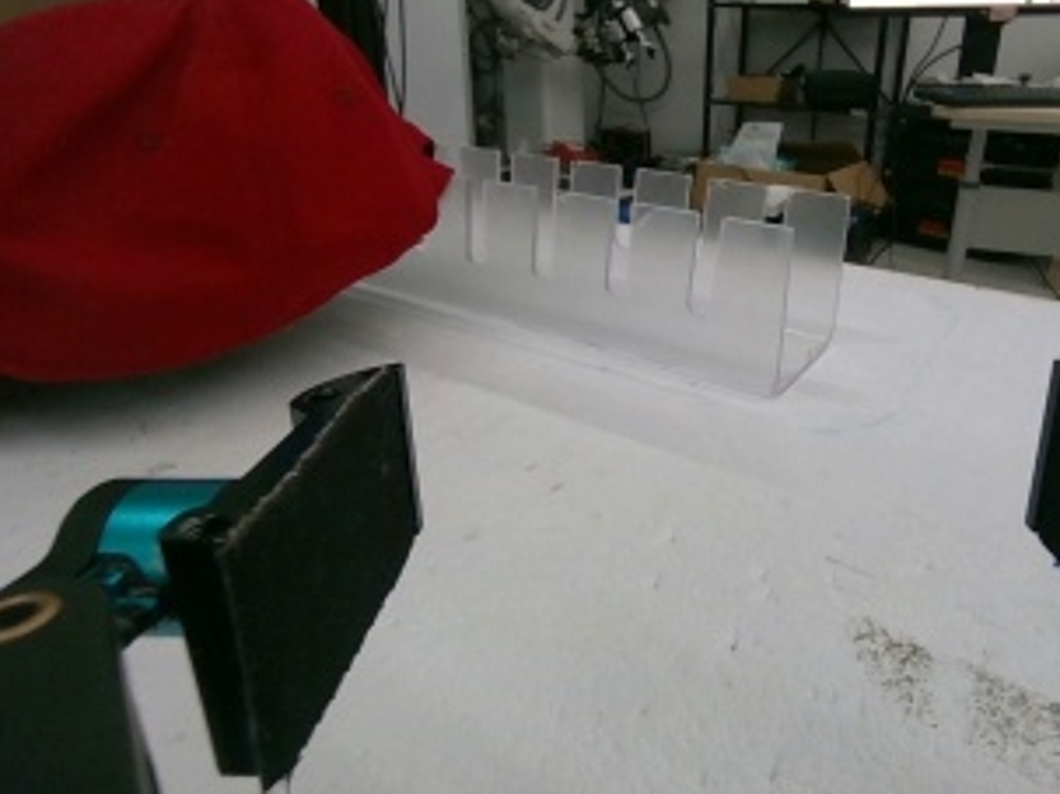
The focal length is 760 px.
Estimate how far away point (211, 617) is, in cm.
6.0
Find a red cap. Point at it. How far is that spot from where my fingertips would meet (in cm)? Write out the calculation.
Where the fingertips would meet: pixel (703, 417), depth: about 11.2 cm
Red cap: pixel (176, 173), depth: about 25.1 cm
Forward = object depth - fingertip depth = 25.1 - 11.2 = 13.9 cm
Right of the fingertips: about -16.4 cm
Down from the fingertips: about -7.3 cm
Straight-line distance = sqrt(forward^2 + right^2 + down^2) = sqrt(13.9^2 + (-16.4)^2 + (-7.3)^2) = 22.7 cm
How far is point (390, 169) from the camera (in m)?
0.287
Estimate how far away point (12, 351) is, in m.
0.247
